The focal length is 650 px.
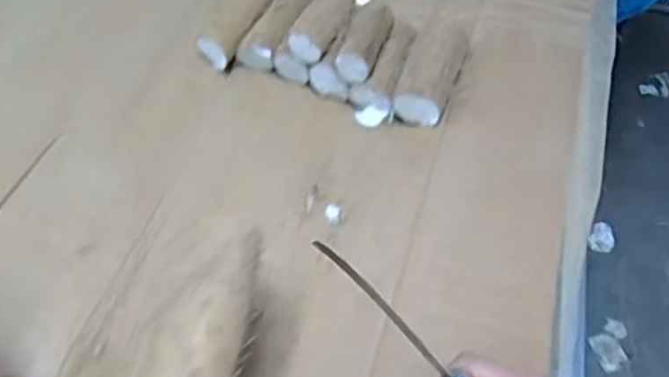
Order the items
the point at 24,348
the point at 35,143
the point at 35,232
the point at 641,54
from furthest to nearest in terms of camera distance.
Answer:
the point at 641,54, the point at 35,143, the point at 35,232, the point at 24,348

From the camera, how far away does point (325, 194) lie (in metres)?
0.633

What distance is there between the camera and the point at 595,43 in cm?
70.0

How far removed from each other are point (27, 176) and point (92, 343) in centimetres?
19.2

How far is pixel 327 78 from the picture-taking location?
0.674m

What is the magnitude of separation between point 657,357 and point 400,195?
1018mm

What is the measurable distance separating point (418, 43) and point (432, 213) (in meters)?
0.191

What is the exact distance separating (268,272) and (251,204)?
0.254 feet

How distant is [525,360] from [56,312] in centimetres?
38.7

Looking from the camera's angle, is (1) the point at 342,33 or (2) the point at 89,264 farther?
(1) the point at 342,33

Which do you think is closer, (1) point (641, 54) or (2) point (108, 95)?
(2) point (108, 95)

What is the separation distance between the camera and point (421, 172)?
0.617 meters

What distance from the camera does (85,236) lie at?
59.4cm

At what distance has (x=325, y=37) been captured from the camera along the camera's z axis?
2.148 feet

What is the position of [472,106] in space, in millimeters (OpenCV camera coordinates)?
(139, -83, 649)

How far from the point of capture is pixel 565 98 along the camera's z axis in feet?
2.166

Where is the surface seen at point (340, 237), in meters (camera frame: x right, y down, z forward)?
(0.006, 0.044, 0.590)

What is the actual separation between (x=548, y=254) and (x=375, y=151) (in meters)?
0.197

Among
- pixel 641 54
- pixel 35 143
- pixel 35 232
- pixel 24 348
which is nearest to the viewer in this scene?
pixel 24 348

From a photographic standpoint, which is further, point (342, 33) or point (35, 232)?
point (342, 33)

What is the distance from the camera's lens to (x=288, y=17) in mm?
719

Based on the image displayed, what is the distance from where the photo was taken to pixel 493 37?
2.267 ft

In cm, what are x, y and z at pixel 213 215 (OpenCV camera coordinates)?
(-11.6, 2.5, 61.9)
